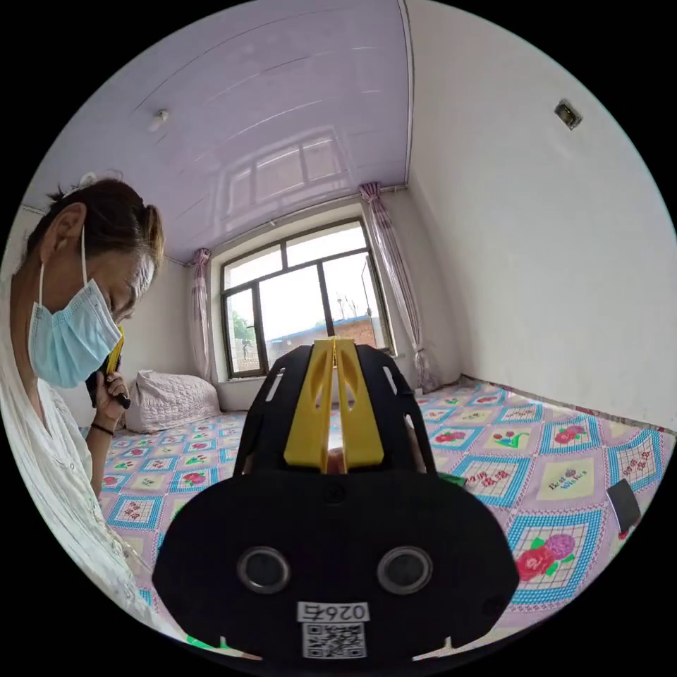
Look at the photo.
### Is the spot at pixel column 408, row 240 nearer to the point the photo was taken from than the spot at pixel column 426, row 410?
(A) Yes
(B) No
B

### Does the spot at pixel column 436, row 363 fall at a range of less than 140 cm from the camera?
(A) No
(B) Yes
A

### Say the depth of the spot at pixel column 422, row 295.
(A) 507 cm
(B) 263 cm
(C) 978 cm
B

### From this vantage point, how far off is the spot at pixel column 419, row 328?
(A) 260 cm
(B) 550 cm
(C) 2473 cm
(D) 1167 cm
A

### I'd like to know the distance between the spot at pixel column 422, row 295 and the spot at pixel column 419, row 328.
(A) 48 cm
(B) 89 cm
A

